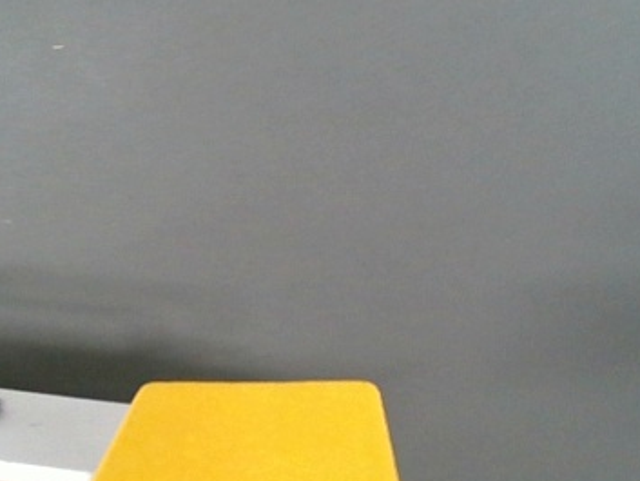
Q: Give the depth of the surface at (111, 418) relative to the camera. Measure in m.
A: 0.329 m
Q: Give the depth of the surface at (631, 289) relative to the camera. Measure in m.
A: 0.437 m
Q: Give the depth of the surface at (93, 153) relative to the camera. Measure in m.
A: 0.428 m
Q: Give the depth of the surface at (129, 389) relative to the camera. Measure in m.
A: 0.456 m
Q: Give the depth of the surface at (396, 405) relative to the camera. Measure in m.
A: 0.454 m
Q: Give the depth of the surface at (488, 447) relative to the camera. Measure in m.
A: 0.458 m
